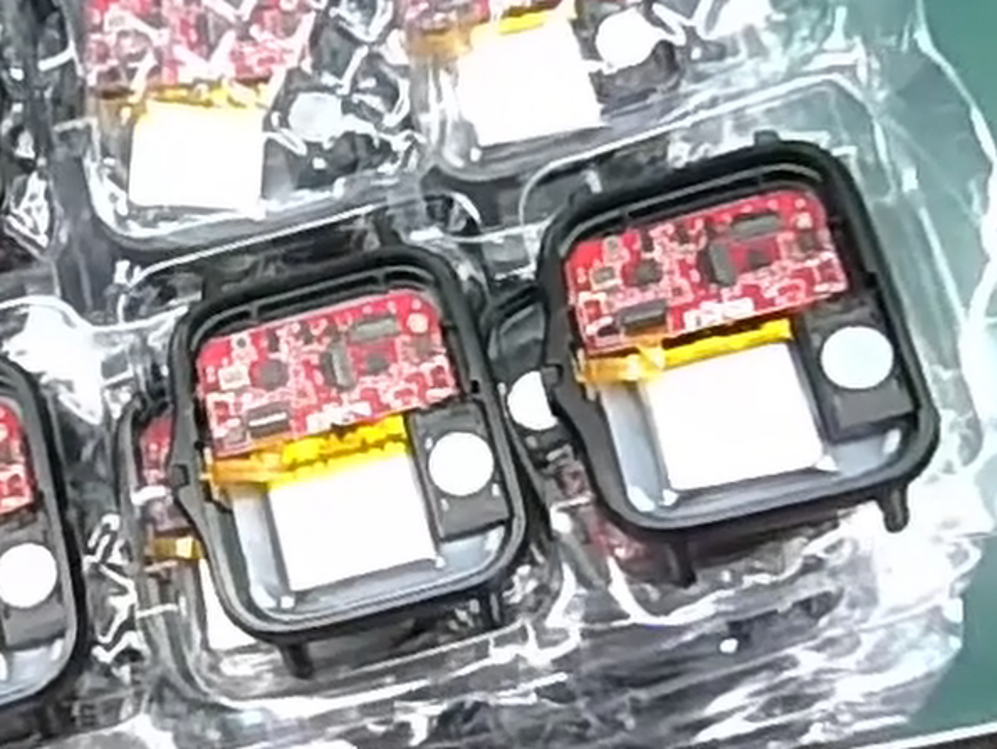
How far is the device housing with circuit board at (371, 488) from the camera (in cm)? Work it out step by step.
Edges: (208, 298), (309, 677)
Actual size ≈ 4.7 cm
Size in pixels = √((309 − 208)² + (677 − 298)²) = 392 px
Focal length ≈ 1320 px
Depth = focal length × actual size / size in pixels = 1320 × 4.7 / 392 = 15.8 cm
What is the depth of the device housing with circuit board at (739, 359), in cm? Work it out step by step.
Edges: (758, 135), (896, 530)
Actual size ≈ 4.8 cm
Size in pixels = √((896 − 758)² + (530 − 135)²) = 418 px
Depth = focal length × actual size / size in pixels = 1320 × 4.8 / 418 = 15.2 cm
